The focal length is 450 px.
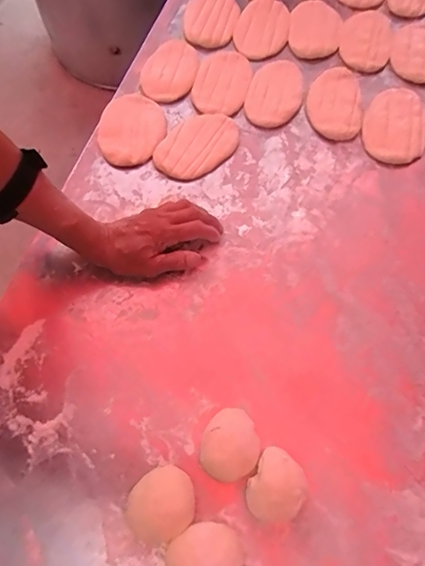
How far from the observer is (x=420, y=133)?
2.101ft

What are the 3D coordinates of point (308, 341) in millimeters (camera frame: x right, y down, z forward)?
(107, 65, 500)

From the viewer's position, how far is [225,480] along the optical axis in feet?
1.404

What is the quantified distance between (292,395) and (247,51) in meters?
0.546

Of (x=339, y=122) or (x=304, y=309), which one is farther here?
(x=339, y=122)

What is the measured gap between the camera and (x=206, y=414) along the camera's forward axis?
1.524 ft

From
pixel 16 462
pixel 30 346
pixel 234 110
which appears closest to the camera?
pixel 16 462

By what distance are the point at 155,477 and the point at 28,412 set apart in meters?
0.150

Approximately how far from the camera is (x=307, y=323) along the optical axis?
0.510m

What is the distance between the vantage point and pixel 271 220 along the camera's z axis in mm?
576

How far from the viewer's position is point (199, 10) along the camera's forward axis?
0.754m

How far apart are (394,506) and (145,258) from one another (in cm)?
35.5

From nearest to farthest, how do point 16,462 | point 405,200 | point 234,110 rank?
point 16,462
point 405,200
point 234,110

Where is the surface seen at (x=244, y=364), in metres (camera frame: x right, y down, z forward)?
(0.035, 0.089, 0.490)

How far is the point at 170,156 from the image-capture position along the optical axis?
614 millimetres

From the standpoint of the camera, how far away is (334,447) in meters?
0.449

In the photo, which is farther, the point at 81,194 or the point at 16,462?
the point at 81,194

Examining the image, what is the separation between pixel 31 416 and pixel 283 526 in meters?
0.271

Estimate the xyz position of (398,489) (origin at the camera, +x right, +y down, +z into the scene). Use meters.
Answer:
(0.178, 0.199, 0.429)

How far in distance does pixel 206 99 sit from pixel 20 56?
70.34 inches

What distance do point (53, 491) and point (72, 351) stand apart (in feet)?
0.457

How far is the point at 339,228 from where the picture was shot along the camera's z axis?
1.857 ft

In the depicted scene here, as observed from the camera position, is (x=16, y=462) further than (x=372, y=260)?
No
